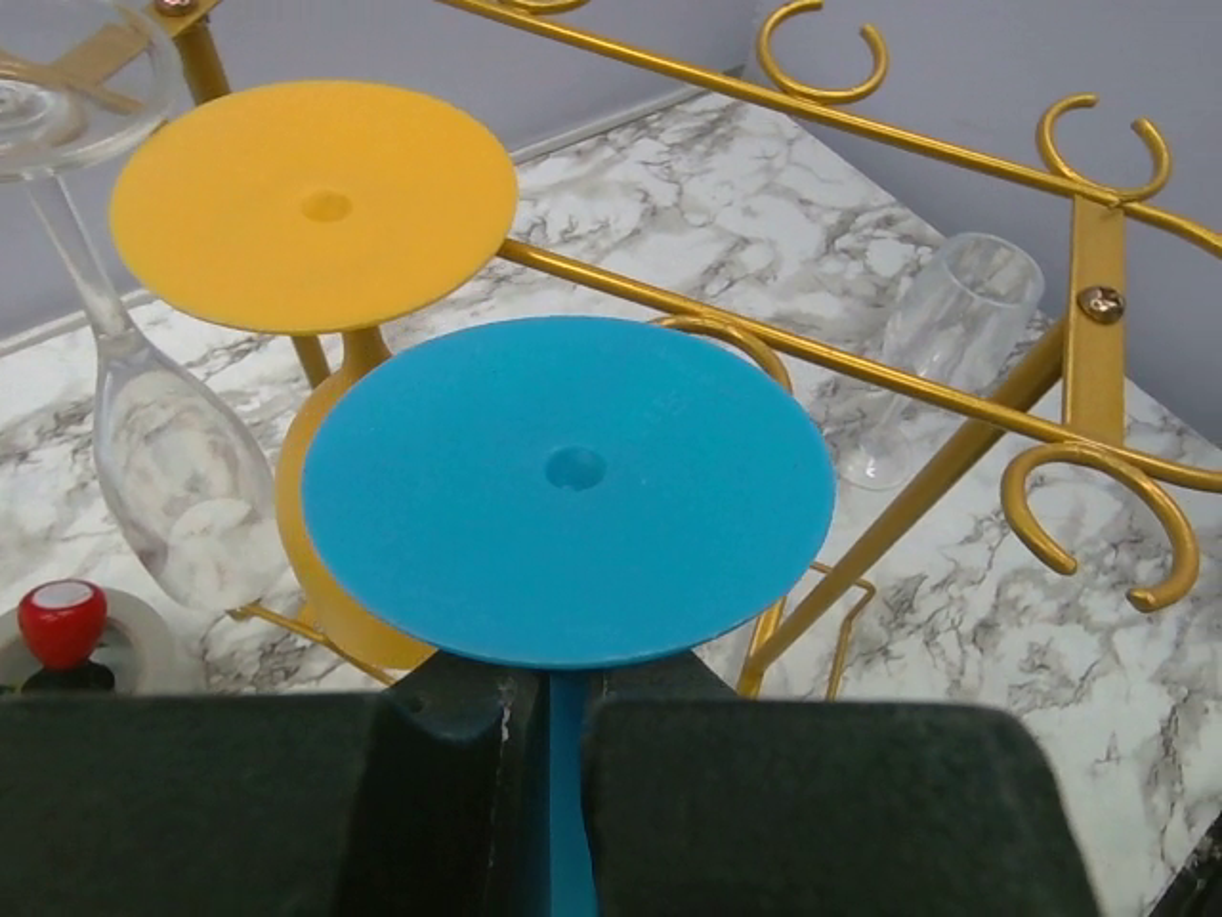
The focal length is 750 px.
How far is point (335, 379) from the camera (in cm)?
19.1
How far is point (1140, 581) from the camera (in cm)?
51.8
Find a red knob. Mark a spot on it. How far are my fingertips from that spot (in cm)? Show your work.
Where the fingertips would meet: at (583, 562), depth ≈ 14.9 cm
Red knob: at (62, 616), depth ≈ 35.0 cm
Forward = object depth − fingertip depth = 35.0 − 14.9 = 20.1 cm
Right of the fingertips ≈ -25.6 cm
Down from the fingertips ≈ 5.1 cm
Straight-line distance = √(forward² + right² + down²) = √(20.1² + (-25.6)² + 5.1²) = 32.9 cm
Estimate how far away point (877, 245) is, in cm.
68.1
